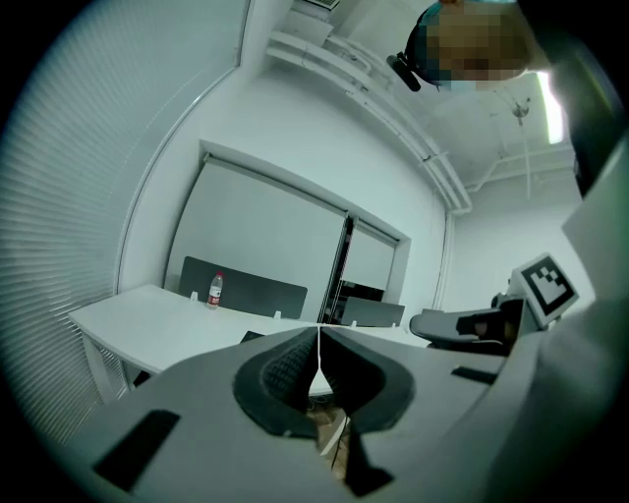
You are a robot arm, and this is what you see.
Question: Find the depth of pixel (383, 158). Round it.
Answer: Around 1.5 meters

Question: Find the depth of pixel (301, 119). Round it.
Answer: Around 1.1 meters

Question: Find the depth of pixel (432, 283). Round it.
Answer: Around 1.9 meters

Question: Find the depth of pixel (405, 169). Round it.
Answer: Around 1.7 meters

Question: Find the depth of pixel (189, 252). Round it.
Answer: Around 0.9 meters

Question: Find the depth of pixel (450, 262). Round it.
Answer: Around 2.1 meters

Question: Straight-line distance, pixel (301, 119) to pixel (400, 348)? Round it.
Answer: Around 1.6 meters

